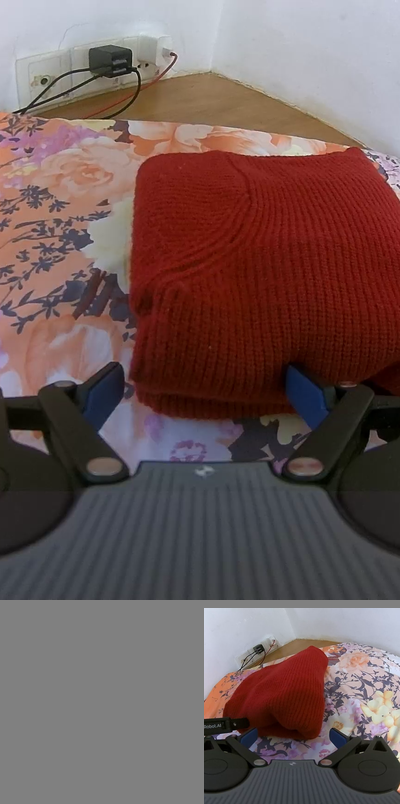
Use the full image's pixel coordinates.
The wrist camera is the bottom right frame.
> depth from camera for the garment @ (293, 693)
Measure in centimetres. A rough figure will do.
Approximately 17 centimetres
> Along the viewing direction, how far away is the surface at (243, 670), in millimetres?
Approximately 500 millimetres
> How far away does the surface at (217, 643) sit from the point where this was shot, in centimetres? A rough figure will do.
Approximately 40 centimetres
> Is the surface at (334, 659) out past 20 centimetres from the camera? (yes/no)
Yes
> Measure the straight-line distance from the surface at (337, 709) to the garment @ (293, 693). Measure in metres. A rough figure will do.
Approximately 0.12 metres
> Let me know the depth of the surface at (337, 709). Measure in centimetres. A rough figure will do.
Approximately 24 centimetres
